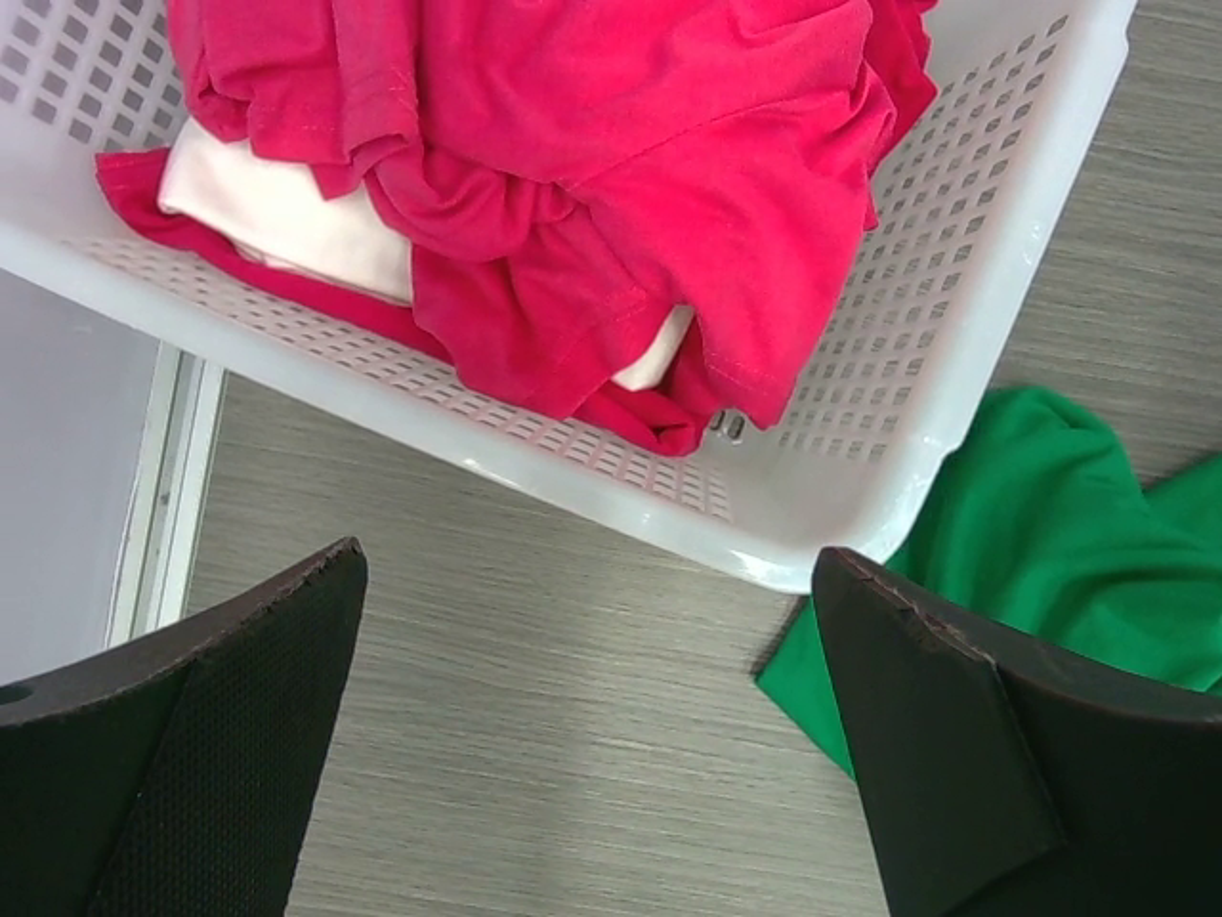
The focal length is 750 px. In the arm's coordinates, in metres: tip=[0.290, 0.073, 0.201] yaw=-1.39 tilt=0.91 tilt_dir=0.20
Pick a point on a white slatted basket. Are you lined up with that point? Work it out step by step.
White slatted basket: at (974, 190)
Going straight down, the gripper lands at: (603, 530)
Gap right in the picture ≈ 0.123 m
Gap up in the picture ≈ 0.112 m
Picture right, in the arm's axes = (cos(yaw), sin(yaw)) = (cos(-1.39), sin(-1.39)) = (0.180, -0.984)
Picture up, in the arm's axes = (-sin(yaw), cos(yaw)) = (0.984, 0.180)
Move = gap right × picture right + gap up × picture up = 0.123 × (0.180, -0.984) + 0.112 × (0.984, 0.180) = (0.132, -0.101) m
Goal = tip + move = (0.290, 0.073) + (0.132, -0.101) = (0.422, -0.028) m
Distance to move = √(0.132² + (-0.101)²) = 0.166 m
Lined up (within 0.02 m)? 0.166 ≥ 0.02, so no
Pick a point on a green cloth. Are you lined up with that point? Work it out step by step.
Green cloth: at (1041, 535)
Going straight down, the gripper lands at: (603, 530)
Gap right in the picture ≈ 0.183 m
Gap up in the picture ≈ -0.008 m
Picture right, in the arm's axes = (cos(yaw), sin(yaw)) = (cos(-1.39), sin(-1.39)) = (0.180, -0.984)
Picture up, in the arm's axes = (-sin(yaw), cos(yaw)) = (0.984, 0.180)
Move = gap right × picture right + gap up × picture up = 0.183 × (0.180, -0.984) + (-0.008) × (0.984, 0.180) = (0.025, -0.182) m
Goal = tip + move = (0.290, 0.073) + (0.025, -0.182) = (0.315, -0.109) m
Distance to move = √(0.025² + (-0.182)²) = 0.184 m
Lined up (within 0.02 m)? 0.184 ≥ 0.02, so no
